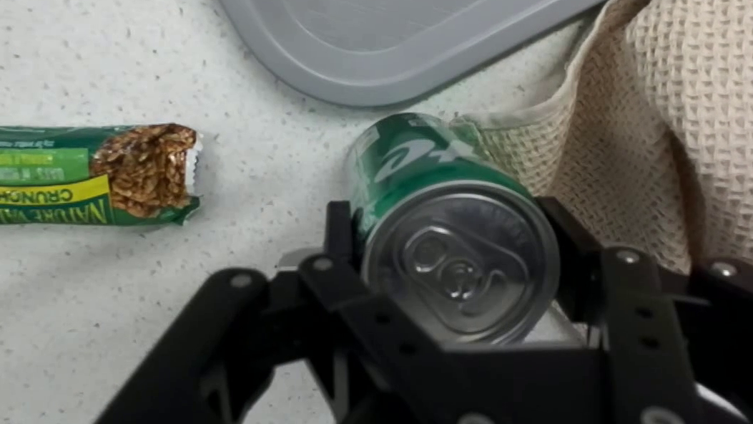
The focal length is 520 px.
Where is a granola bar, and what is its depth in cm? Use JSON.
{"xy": [49, 175], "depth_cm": 21.1}
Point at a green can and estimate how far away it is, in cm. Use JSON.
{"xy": [457, 235], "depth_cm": 14.2}
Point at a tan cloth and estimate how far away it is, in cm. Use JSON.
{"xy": [720, 99], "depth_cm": 16.0}
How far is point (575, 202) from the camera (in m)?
0.236
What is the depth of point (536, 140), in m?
0.208
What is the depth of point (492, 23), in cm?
20.7
